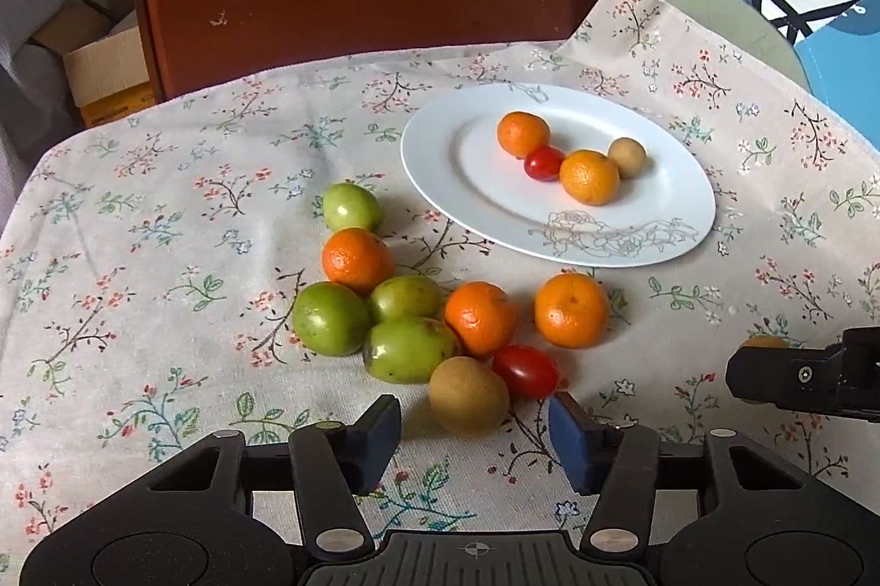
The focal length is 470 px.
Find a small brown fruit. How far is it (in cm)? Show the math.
Pixel: (628, 157)
Endpoints: (616, 138), (640, 174)
Apparent span = sqrt((640 - 616)**2 + (174 - 138)**2) = 43 px
Physical span ~ 2.8 cm
Depth = focal length * physical span / apparent span = 470 * 2.8 / 43 = 30.6 cm
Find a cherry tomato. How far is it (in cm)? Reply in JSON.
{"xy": [526, 371], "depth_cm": 17.6}
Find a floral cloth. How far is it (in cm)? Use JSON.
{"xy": [165, 248], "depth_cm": 21.9}
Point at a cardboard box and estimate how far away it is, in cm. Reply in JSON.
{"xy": [108, 72], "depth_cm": 35.3}
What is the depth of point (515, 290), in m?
0.223
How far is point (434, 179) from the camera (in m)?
0.256
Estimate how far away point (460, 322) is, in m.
0.182
